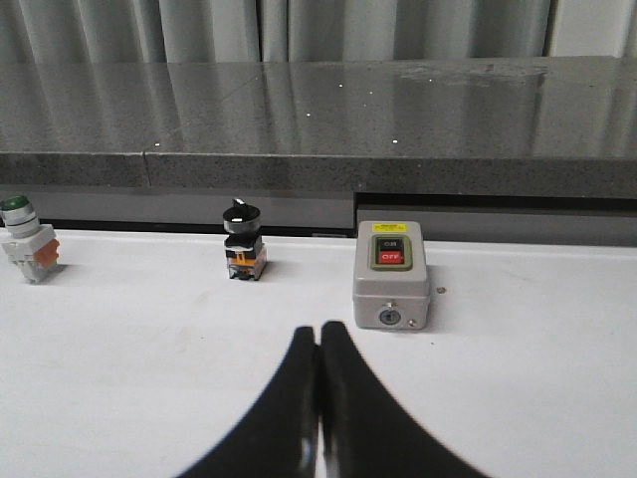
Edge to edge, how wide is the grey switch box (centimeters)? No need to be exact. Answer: 6 centimetres
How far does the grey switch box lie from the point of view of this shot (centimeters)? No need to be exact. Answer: 38 centimetres
